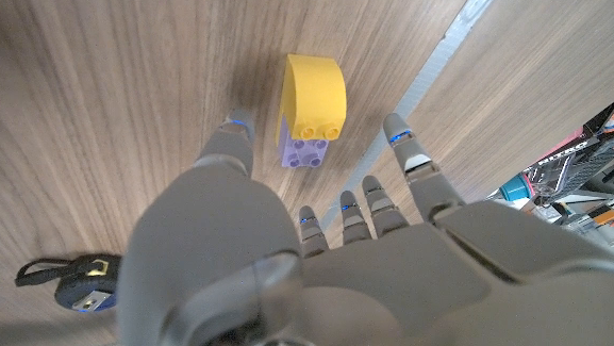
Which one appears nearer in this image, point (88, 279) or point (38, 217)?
point (38, 217)

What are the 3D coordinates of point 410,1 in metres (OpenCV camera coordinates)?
(0.061, -0.094, 0.149)

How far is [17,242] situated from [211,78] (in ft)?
0.760

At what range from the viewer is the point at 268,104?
0.557 feet

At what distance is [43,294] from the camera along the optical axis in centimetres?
25.9

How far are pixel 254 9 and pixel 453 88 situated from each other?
0.171 m

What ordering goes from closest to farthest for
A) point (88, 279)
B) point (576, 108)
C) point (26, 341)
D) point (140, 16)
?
1. point (140, 16)
2. point (88, 279)
3. point (576, 108)
4. point (26, 341)

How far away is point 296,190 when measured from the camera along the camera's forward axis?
24.7 cm

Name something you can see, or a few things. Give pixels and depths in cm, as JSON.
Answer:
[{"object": "tape measure", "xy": [80, 292], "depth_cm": 21.7}, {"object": "legos", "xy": [311, 111], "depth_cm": 13.8}]

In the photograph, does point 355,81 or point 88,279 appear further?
point 88,279

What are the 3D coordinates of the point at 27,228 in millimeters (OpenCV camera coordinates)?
(-238, 43, 187)

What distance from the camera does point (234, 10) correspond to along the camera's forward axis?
0.414ft

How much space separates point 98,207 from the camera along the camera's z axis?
19.2cm

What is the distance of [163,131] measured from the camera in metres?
0.161

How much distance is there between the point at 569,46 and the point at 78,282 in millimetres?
476

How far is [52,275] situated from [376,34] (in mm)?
332

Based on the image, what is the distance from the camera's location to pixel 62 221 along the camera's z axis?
0.631ft

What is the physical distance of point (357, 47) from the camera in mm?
159
